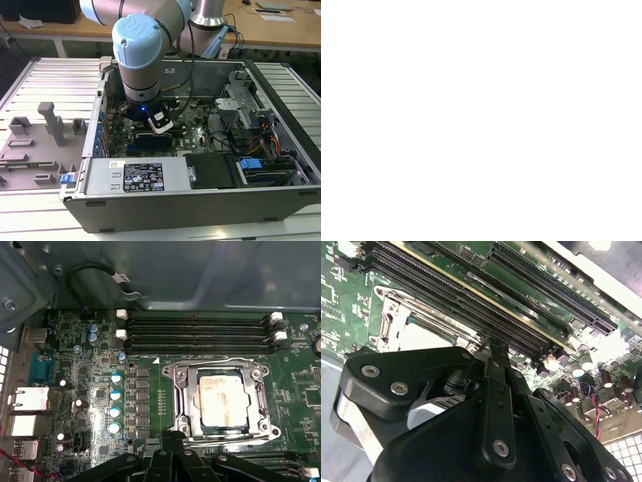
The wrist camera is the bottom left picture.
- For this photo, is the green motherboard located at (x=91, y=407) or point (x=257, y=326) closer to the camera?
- The green motherboard located at (x=91, y=407).
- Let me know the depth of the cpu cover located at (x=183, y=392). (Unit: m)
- 0.174 metres.
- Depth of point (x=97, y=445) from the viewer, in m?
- 0.162 metres.
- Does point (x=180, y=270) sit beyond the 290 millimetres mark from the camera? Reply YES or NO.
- NO.
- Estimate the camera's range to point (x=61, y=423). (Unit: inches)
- 6.5 inches.
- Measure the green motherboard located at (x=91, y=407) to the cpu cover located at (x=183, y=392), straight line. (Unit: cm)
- 8.0 centimetres.
